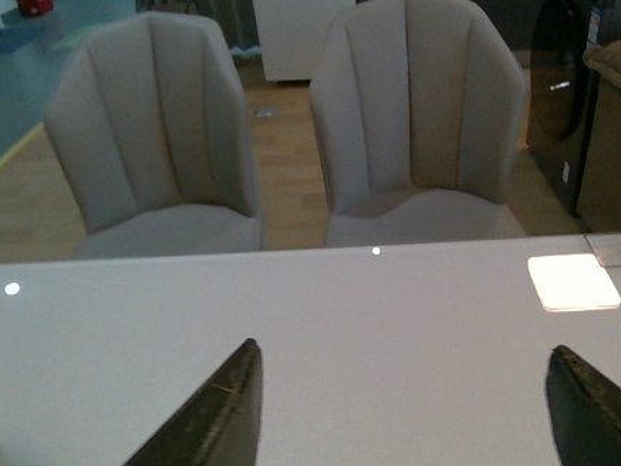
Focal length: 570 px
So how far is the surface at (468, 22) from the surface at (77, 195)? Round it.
about 0.9 meters
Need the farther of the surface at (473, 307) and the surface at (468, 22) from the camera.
the surface at (468, 22)
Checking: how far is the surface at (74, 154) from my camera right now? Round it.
about 1.3 meters
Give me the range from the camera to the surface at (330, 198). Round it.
about 1.3 meters
